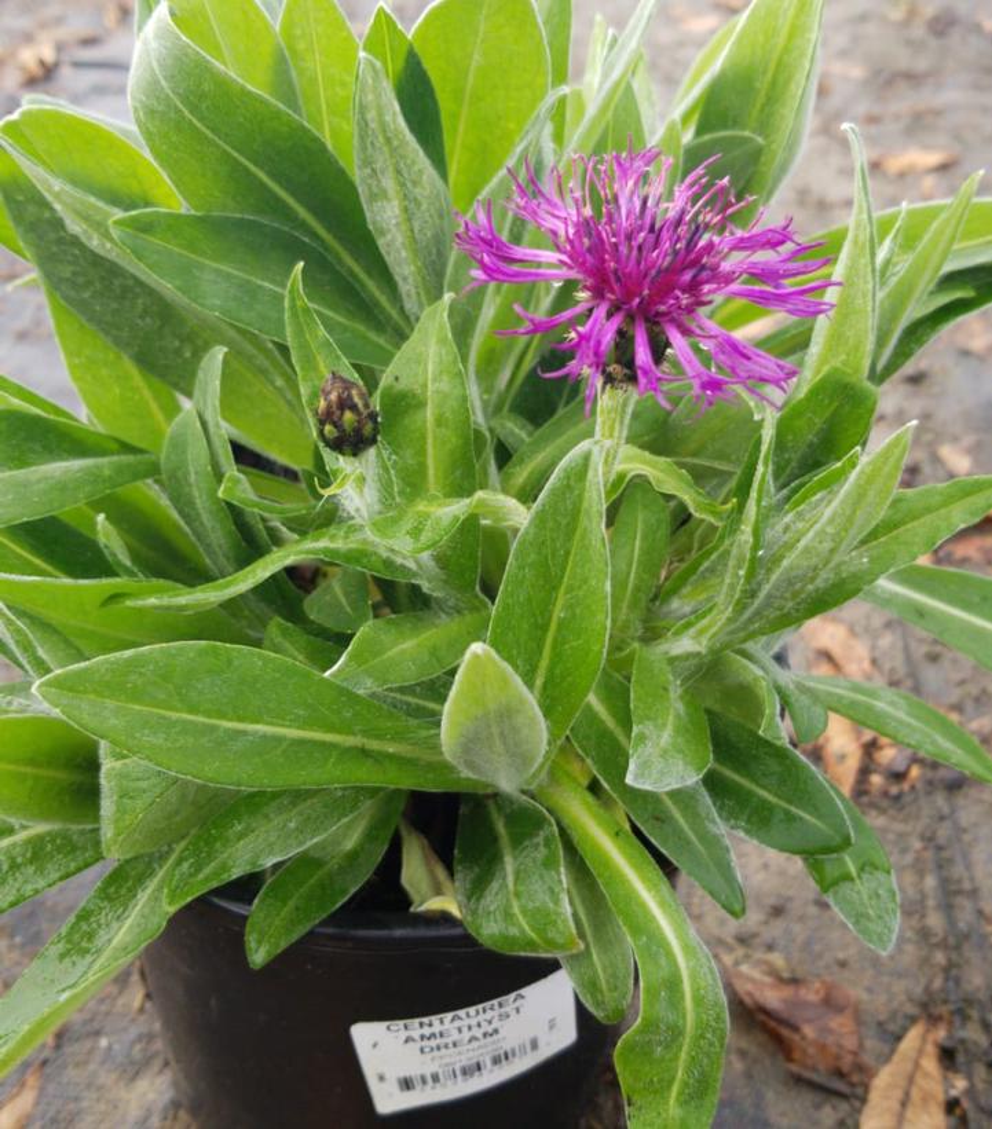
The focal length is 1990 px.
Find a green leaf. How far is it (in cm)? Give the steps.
Pixel: (245, 721)
Endpoints: (39, 684), (468, 783)
Size in pixels = √((468 − 39)² + (783 − 684)²) = 440 px
Actual size ≈ 10.6 cm
Depth = focal length × actual size ÷ size in pixels = 1990 × 10.6 ÷ 440 = 47.9 cm
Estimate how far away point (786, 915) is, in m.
0.761
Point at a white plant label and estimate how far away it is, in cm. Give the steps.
Pixel: (464, 1045)
Endpoints: (365, 1078), (574, 1012)
Size in pixels = √((574 − 365)² + (1078 − 1012)²) = 219 px
Actual size ≈ 6.3 cm
Depth = focal length × actual size ÷ size in pixels = 1990 × 6.3 ÷ 219 = 57.2 cm
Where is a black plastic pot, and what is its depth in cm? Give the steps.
Pixel: (317, 1012)
Endpoints: (152, 996), (606, 1054)
Size in pixels = √((606 − 152)² + (1054 − 996)²) = 458 px
Actual size ≈ 13.3 cm
Depth = focal length × actual size ÷ size in pixels = 1990 × 13.3 ÷ 458 = 57.8 cm
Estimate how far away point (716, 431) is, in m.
0.553
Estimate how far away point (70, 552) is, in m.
0.545
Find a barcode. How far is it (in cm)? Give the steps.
Pixel: (467, 1069)
Endpoints: (399, 1089), (540, 1045)
Size in pixels = √((540 − 399)² + (1089 − 1045)²) = 148 px
Actual size ≈ 4.3 cm
Depth = focal length × actual size ÷ size in pixels = 1990 × 4.3 ÷ 148 = 57.8 cm
